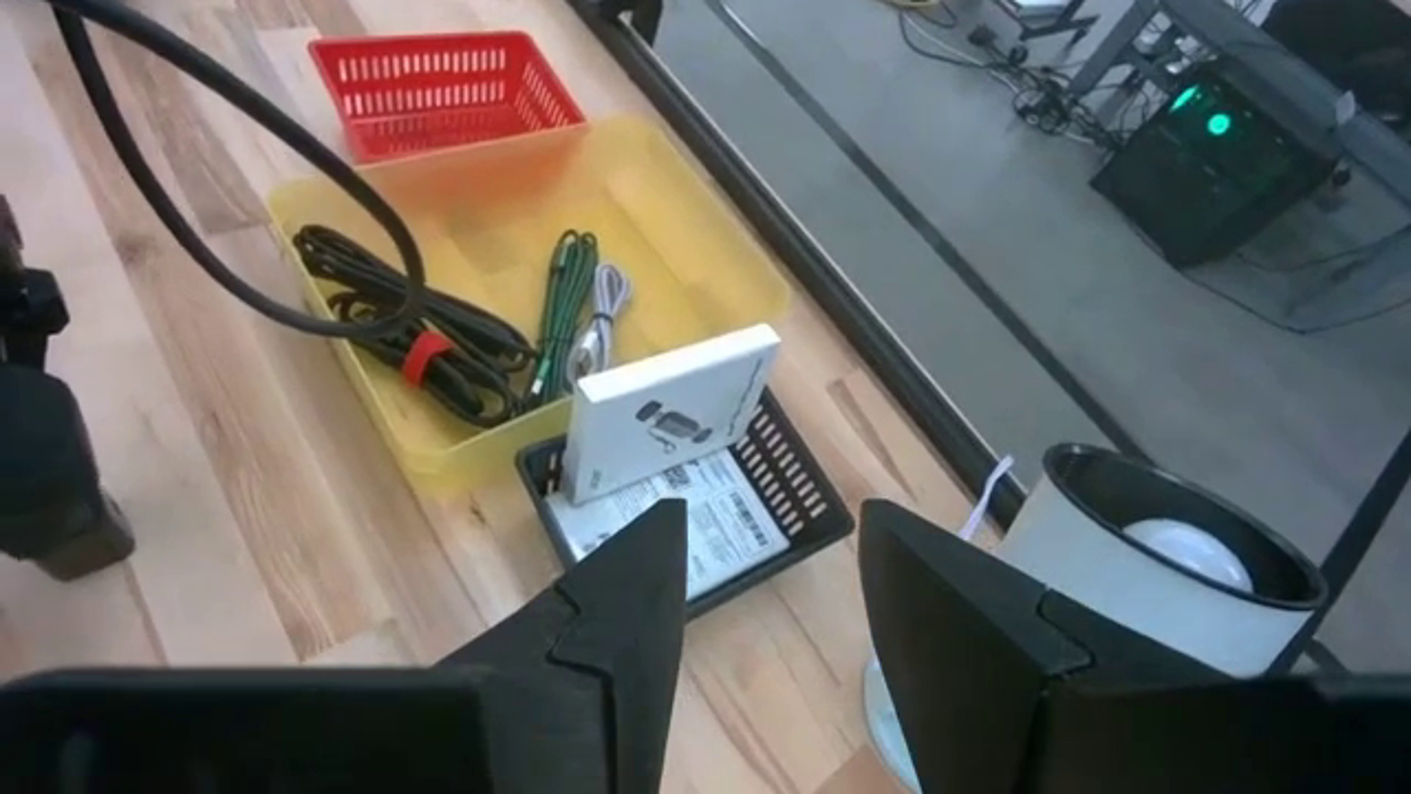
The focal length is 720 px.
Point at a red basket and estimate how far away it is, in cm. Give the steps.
Pixel: (453, 89)
Opposite edges: (335, 102), (545, 63)
Apparent size = sqrt((545 - 335)^2 + (102 - 63)^2) = 214 px
Physical size ≈ 14.9 cm
Distance from the camera = focal length * physical size / apparent size = 720 * 14.9 / 214 = 50.1 cm
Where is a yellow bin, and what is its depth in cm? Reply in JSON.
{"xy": [488, 199], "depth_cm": 48.6}
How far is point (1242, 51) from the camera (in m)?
2.277
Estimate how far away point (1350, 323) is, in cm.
267.7
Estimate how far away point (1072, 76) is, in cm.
293.7
